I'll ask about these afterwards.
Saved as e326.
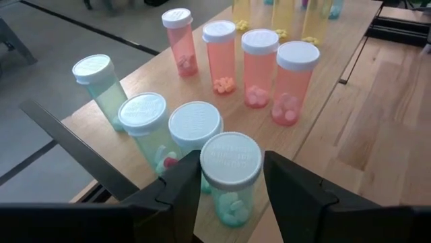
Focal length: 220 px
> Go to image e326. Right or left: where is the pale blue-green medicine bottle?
Left.
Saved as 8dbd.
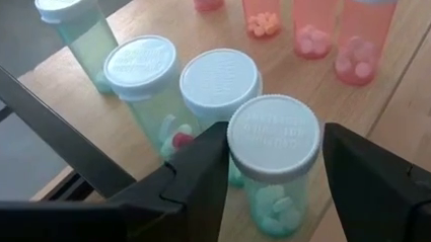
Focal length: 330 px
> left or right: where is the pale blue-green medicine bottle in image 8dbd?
Left.
